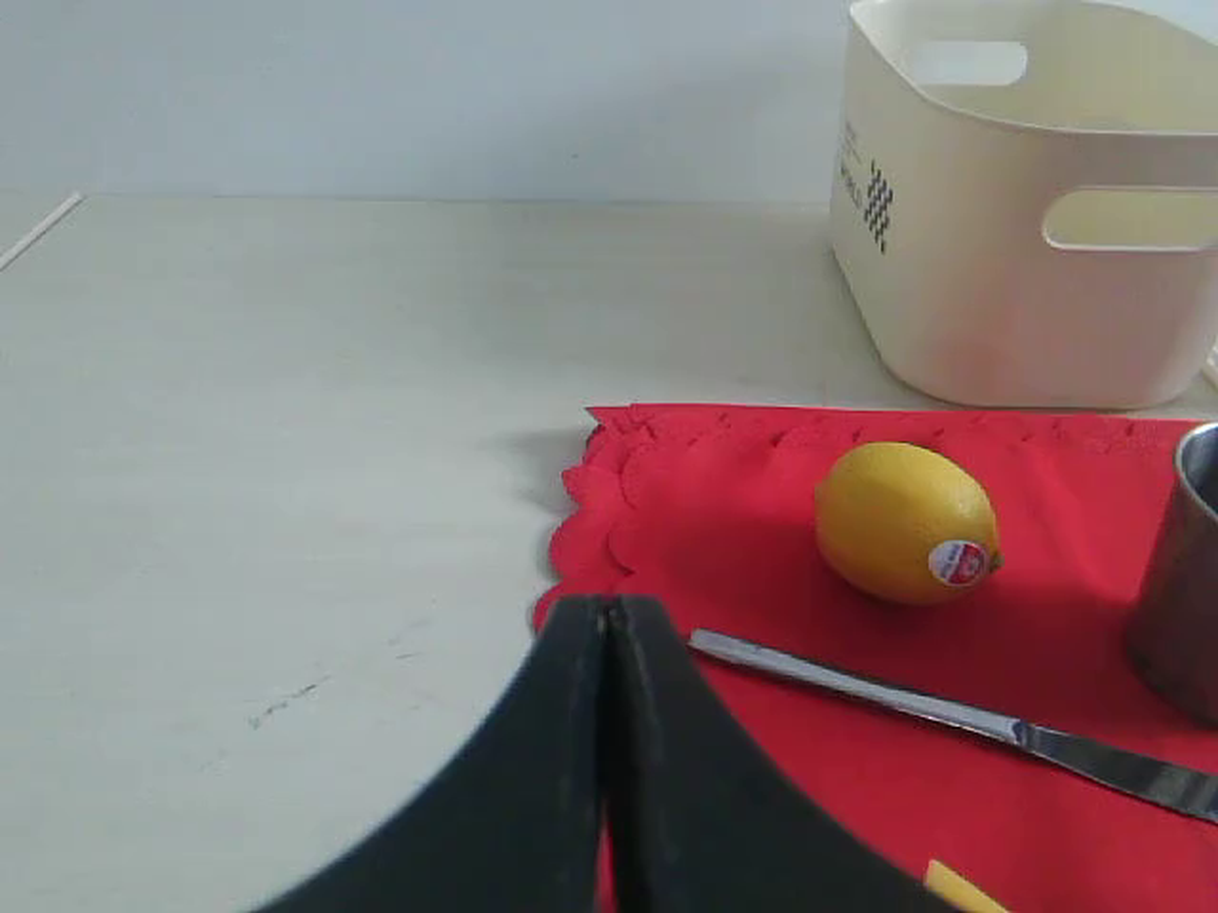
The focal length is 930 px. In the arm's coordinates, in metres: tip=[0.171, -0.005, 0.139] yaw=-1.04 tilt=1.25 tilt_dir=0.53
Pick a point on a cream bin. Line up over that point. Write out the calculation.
Cream bin: at (1028, 212)
Where the gripper would land: below the picture
Gap right in the picture ≈ 0.175 m
Gap up in the picture ≈ 0.288 m
Picture right, in the arm's axes = (cos(yaw), sin(yaw)) = (cos(-1.04), sin(-1.04)) = (0.506, -0.862)
Picture up, in the arm's axes = (-sin(yaw), cos(yaw)) = (0.862, 0.506)
Move = gap right × picture right + gap up × picture up = 0.175 × (0.506, -0.862) + 0.288 × (0.862, 0.506) = (0.337, -0.005) m
Target = tip + move = (0.171, -0.005) + (0.337, -0.005) = (0.508, -0.010) m
Length of the move = √(0.337² + (-0.005)²) = 0.337 m
Lined up before moving (within 0.02 m)? 0.337 ≥ 0.02, so no
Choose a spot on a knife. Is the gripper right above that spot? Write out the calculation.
Knife: at (952, 716)
Where the gripper would land: below the picture
Gap right in the picture ≈ 0.111 m
Gap up in the picture ≈ 0.105 m
Picture right, in the arm's axes = (cos(yaw), sin(yaw)) = (cos(-1.04), sin(-1.04)) = (0.506, -0.862)
Picture up, in the arm's axes = (-sin(yaw), cos(yaw)) = (0.862, 0.506)
Move = gap right × picture right + gap up × picture up = 0.111 × (0.506, -0.862) + 0.105 × (0.862, 0.506) = (0.147, -0.043) m
Target = tip + move = (0.171, -0.005) + (0.147, -0.043) = (0.318, -0.048) m
Length of the move = √(0.147² + (-0.043)²) = 0.153 m
Lined up (within 0.02 m)? 0.153 ≥ 0.02, so no
